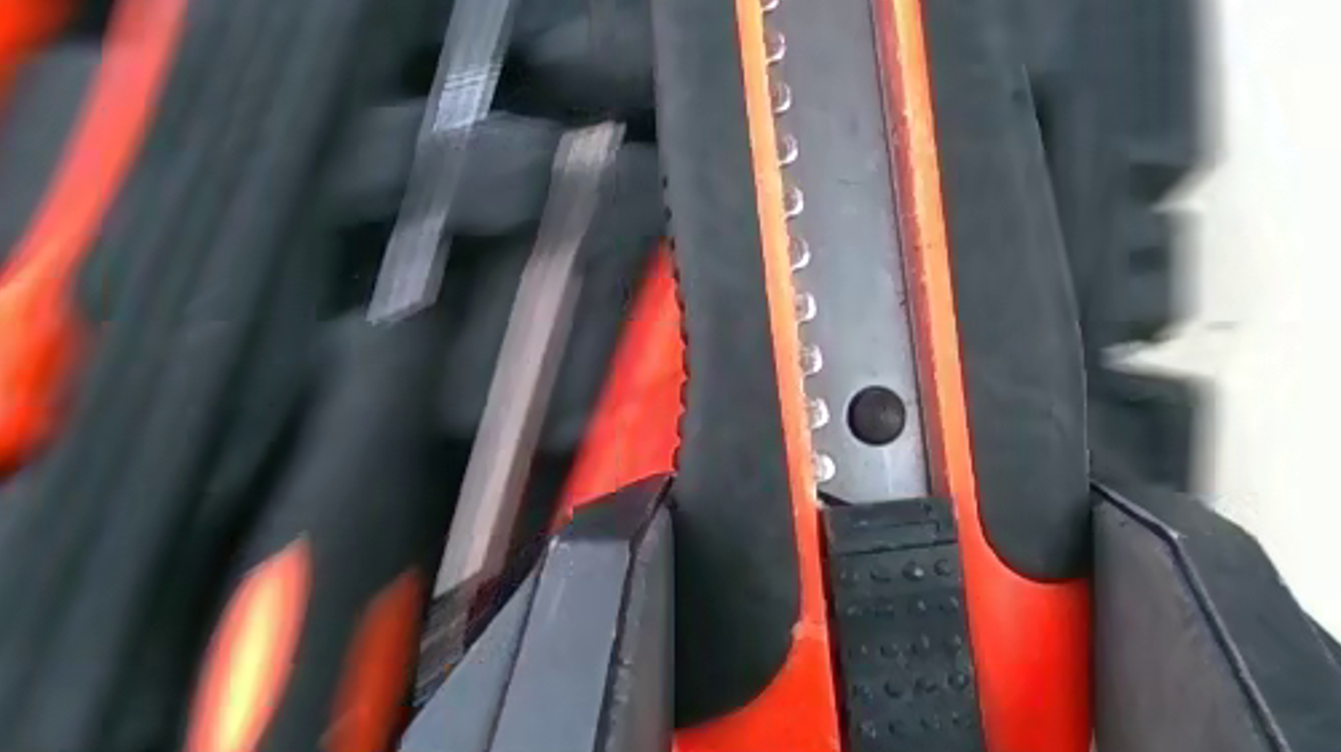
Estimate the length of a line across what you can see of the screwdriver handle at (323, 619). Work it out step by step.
True span ≈ 2.6 cm
Endpoints: (232, 593), (417, 646)
Span in pixels = √((417 - 232)² + (646 - 593)²) = 192 px
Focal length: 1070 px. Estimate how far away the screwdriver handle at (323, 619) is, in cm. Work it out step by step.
Depth = focal length · true span / span in pixels = 1070 · 2.6 / 192 = 14.5 cm
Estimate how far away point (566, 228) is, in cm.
16.8
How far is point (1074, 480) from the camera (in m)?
0.10
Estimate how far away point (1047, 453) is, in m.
0.10
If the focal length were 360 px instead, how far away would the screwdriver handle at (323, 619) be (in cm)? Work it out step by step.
Depth = focal length · true span / span in pixels = 360 · 2.6 / 192 = 4.9 cm
